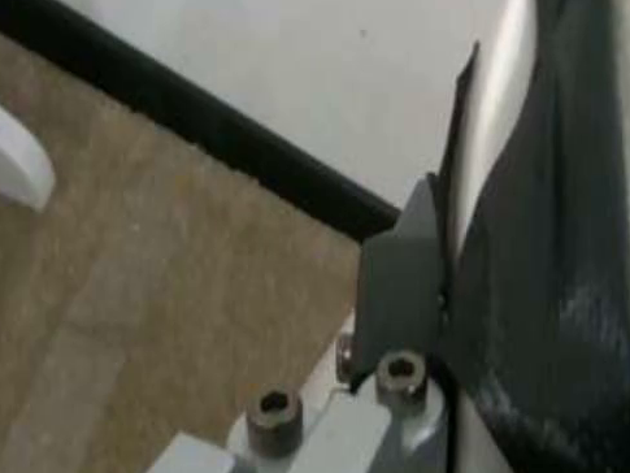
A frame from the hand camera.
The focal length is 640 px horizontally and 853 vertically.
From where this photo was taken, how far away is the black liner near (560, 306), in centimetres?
Depth: 9.4 cm.
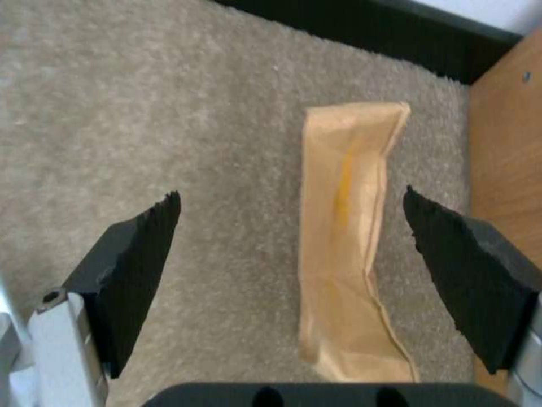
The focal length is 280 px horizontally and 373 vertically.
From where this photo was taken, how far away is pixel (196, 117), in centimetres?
Depth: 25.9 cm.
